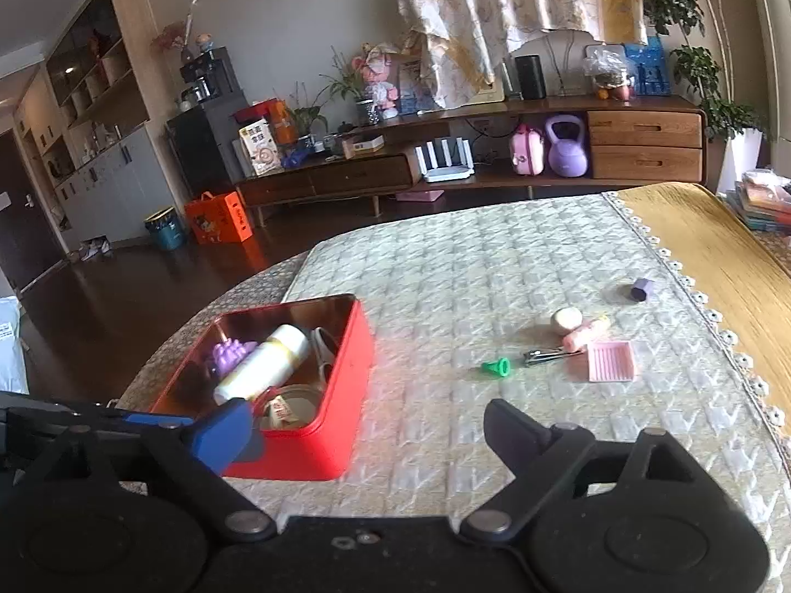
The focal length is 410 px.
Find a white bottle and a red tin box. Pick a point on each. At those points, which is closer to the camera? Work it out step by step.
White bottle: at (263, 362), depth ≈ 38.8 cm
Red tin box: at (345, 406), depth ≈ 33.2 cm
Depths: 33.2 < 38.8
Answer: red tin box
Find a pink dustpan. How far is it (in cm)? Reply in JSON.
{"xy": [610, 360], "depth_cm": 32.1}
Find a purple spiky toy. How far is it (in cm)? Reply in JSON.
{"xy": [232, 354], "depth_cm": 41.4}
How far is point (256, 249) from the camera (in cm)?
226.6
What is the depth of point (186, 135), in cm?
235.7
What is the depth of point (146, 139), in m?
2.533
